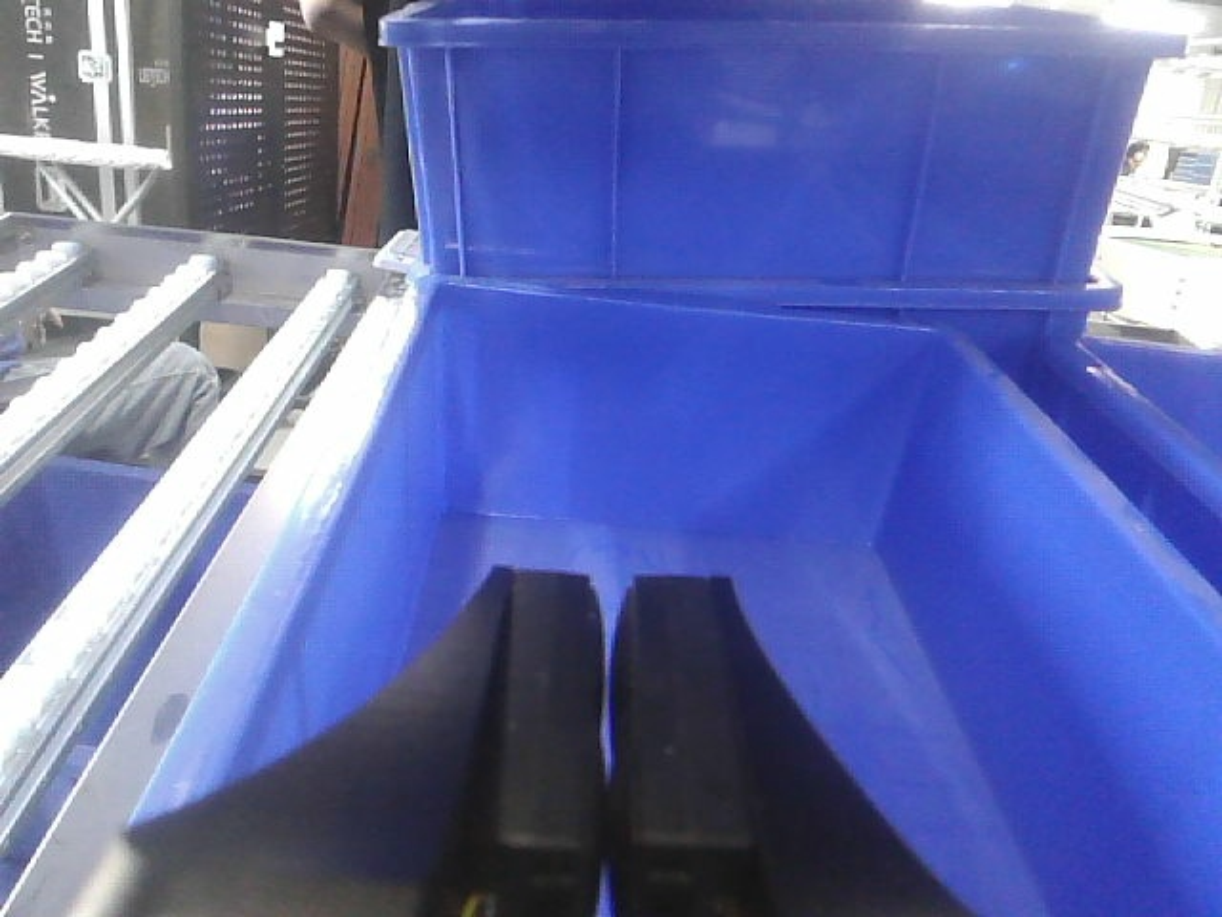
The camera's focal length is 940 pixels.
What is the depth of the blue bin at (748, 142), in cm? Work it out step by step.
True span ~ 42.4 cm
Endpoints: (411, 142), (1125, 142)
Span in pixels = 1125 - 411 = 714 px
Distance = focal length * true span / span in pixels = 940 * 42.4 / 714 = 55.8 cm
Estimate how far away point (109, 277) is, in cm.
101.4
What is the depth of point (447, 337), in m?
0.57
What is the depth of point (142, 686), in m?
0.43
